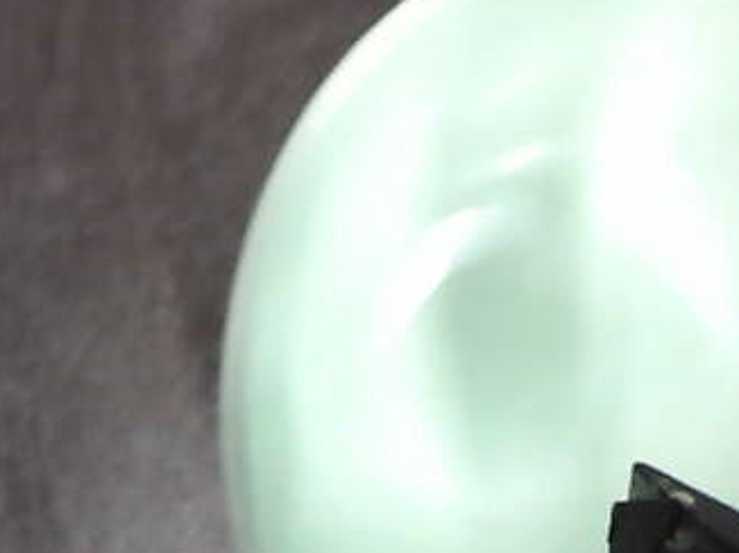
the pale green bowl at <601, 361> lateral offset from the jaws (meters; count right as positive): 0.06
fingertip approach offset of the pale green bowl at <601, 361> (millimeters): 69
